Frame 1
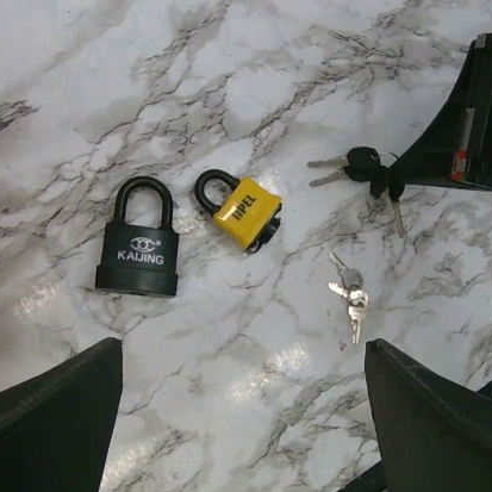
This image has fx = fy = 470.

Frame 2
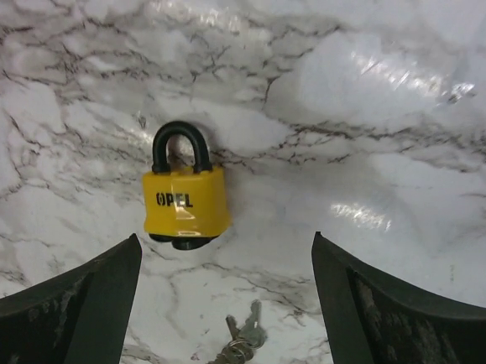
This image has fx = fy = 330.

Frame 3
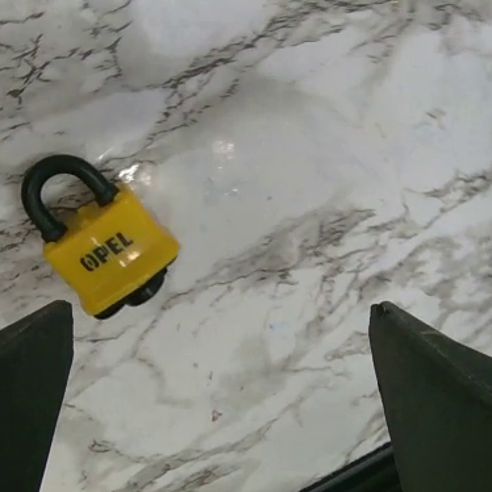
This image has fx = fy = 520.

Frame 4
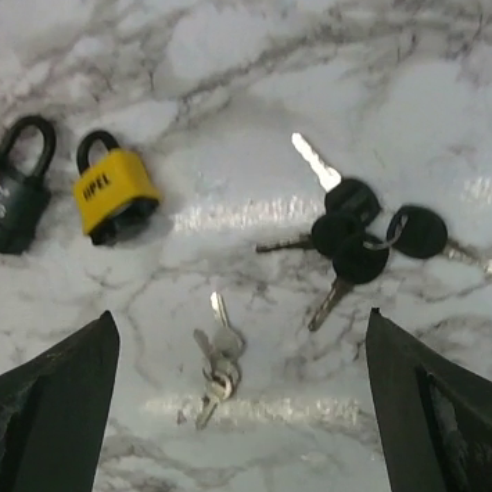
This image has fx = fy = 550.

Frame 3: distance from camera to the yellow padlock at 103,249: 20.8 centimetres
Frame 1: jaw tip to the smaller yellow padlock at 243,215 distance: 21.9 centimetres
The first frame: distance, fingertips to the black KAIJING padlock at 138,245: 20.4 centimetres
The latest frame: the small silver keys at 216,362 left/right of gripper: left
